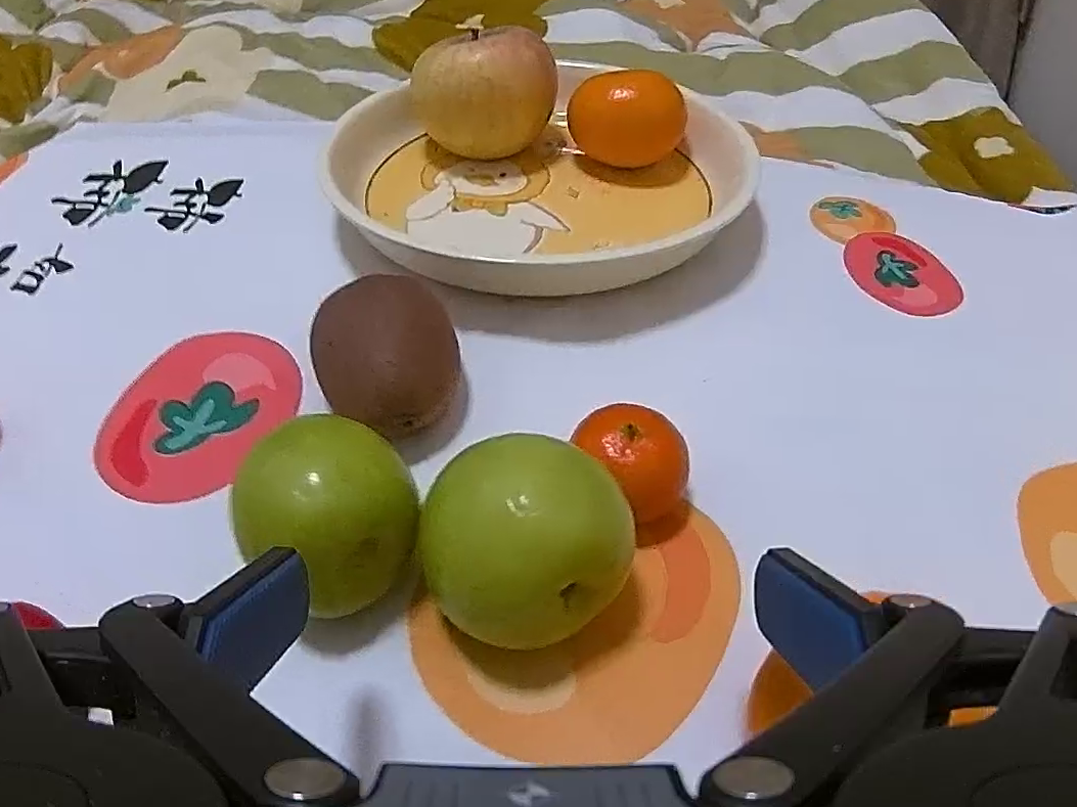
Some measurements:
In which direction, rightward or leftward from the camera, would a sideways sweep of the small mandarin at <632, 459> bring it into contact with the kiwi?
leftward
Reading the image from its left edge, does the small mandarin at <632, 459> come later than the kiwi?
yes
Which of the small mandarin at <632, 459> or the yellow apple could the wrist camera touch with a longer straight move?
the yellow apple
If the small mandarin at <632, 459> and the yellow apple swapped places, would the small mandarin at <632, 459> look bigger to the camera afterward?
no
